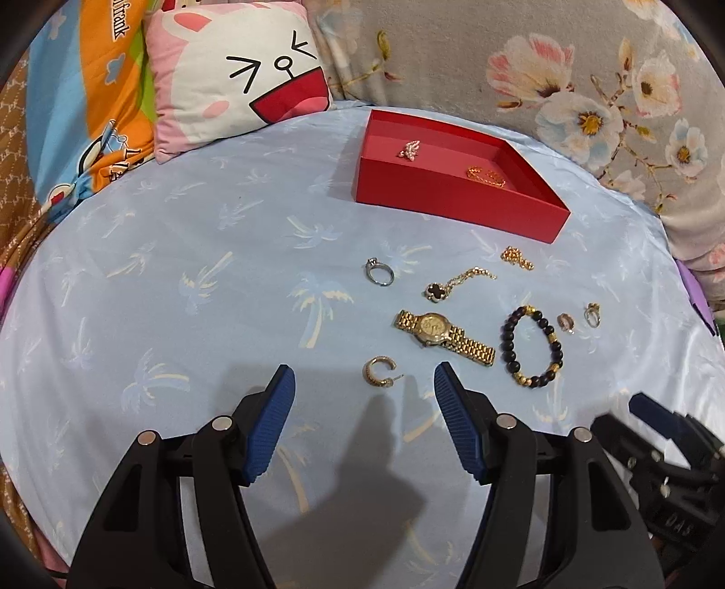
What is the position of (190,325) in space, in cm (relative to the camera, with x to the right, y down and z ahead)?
(-11.2, 2.0, 15.7)

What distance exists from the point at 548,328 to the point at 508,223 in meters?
0.131

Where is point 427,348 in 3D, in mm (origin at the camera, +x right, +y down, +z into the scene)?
(40, 34, 169)

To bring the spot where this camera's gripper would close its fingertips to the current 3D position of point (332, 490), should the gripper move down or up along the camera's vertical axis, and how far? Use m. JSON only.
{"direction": "down", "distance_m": 0.059}

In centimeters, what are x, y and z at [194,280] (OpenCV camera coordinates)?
(-12.4, -1.0, 18.0)

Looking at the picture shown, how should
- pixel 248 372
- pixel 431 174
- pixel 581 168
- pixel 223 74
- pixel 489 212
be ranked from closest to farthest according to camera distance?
pixel 248 372
pixel 431 174
pixel 489 212
pixel 223 74
pixel 581 168

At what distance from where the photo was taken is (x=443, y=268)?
219 millimetres

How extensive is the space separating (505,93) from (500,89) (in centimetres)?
1.5

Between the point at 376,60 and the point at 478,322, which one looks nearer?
the point at 478,322

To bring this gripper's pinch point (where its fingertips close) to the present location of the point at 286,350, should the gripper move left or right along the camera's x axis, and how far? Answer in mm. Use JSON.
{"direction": "left", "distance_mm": 44}

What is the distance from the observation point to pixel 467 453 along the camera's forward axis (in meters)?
0.073

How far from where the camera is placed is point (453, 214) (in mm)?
268

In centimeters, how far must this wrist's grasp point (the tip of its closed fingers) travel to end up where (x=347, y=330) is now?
4.3

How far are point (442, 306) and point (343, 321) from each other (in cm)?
7.2

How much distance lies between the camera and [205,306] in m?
0.168

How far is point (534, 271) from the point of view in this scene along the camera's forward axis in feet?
0.779

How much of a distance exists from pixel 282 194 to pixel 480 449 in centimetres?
27.2

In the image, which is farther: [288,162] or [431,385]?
[288,162]

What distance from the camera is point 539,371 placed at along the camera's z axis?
0.538ft

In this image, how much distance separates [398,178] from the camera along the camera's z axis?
0.244 m

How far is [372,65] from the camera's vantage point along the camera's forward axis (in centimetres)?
45.0

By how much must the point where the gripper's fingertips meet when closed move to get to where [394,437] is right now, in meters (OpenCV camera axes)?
(0.017, 0.040, 0.001)

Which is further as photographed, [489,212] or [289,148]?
[289,148]

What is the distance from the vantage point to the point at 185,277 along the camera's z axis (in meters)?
0.181

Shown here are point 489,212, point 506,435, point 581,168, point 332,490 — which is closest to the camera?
point 506,435

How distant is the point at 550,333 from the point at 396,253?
14.3cm

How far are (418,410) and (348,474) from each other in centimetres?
5.2
